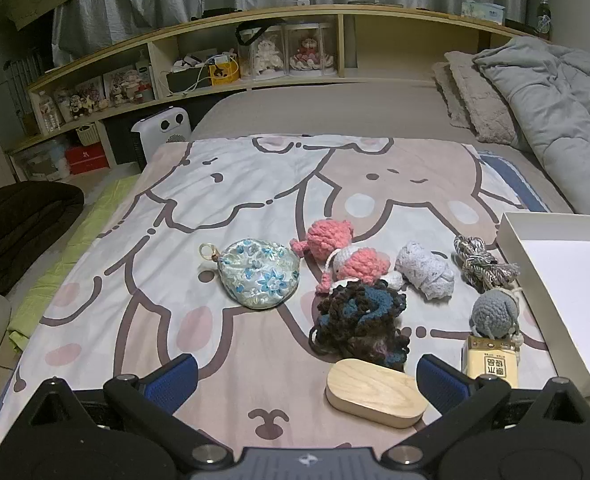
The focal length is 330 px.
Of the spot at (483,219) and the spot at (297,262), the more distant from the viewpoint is the spot at (483,219).
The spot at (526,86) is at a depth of 25.5 inches.
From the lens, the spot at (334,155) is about 25.1 inches away.
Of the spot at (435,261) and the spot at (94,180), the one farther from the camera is the spot at (94,180).
